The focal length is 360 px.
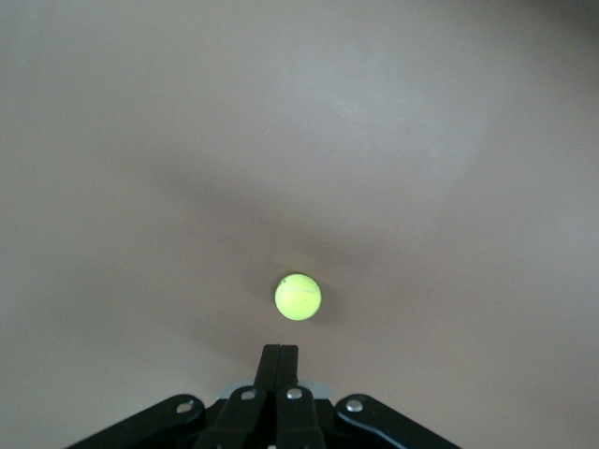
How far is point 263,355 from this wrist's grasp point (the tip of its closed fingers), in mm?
17

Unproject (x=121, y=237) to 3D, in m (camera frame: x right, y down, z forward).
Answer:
(-0.262, 0.012, 0.522)

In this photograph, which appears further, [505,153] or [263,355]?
[505,153]

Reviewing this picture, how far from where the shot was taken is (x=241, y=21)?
0.460 meters

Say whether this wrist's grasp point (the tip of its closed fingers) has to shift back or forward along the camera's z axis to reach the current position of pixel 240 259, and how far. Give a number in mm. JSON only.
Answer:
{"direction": "forward", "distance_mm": 364}

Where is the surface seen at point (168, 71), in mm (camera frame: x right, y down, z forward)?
(-177, -207, 475)

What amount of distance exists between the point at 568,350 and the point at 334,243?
0.392m

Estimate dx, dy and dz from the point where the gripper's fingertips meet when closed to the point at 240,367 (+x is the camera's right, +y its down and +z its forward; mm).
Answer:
(-87, 154, 400)

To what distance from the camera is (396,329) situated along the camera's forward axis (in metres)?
0.545

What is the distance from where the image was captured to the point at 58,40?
47.1 cm

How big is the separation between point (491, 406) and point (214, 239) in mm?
500

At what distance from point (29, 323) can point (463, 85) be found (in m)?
0.716

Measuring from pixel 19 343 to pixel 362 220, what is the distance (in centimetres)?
55.9

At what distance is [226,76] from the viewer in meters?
0.475

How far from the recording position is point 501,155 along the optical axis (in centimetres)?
49.2

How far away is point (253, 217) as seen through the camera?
1.694 ft

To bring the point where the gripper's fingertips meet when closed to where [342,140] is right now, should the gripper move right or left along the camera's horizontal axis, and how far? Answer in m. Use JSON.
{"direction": "right", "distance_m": 0.064}

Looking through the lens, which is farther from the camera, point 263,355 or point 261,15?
point 261,15

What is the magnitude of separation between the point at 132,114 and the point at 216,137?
0.118m

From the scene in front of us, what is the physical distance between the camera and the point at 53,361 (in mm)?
561

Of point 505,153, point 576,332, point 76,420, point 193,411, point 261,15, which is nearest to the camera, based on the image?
point 193,411

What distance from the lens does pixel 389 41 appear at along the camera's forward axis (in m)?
0.464

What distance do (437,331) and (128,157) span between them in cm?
51.3

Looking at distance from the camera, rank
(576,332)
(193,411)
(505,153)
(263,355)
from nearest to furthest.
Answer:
(193,411), (263,355), (505,153), (576,332)

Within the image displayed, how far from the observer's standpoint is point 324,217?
514 mm

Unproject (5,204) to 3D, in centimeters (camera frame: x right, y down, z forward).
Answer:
(-42.8, -3.5, 51.8)
